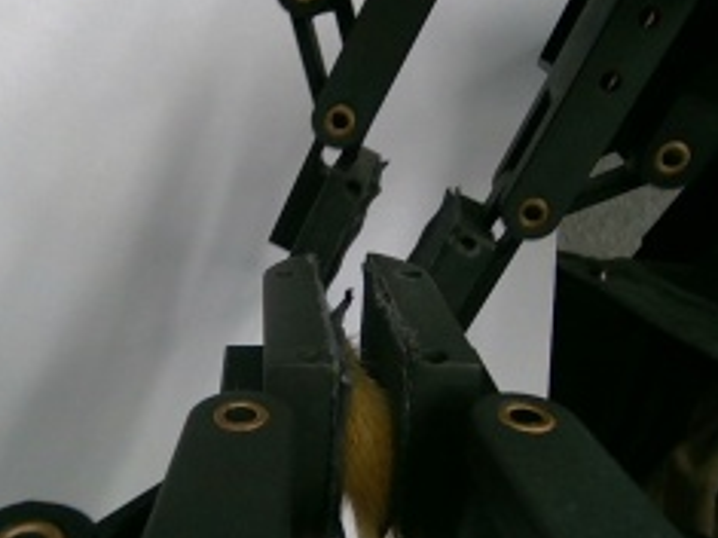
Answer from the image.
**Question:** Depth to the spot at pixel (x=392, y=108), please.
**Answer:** About 29.9 centimeters.

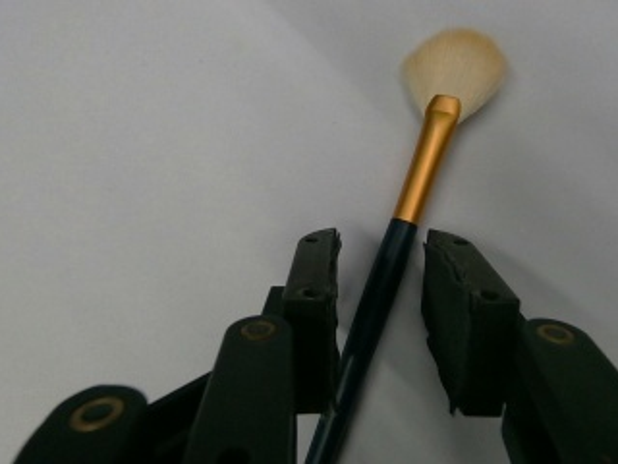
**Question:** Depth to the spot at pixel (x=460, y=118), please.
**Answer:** About 10.9 centimeters.

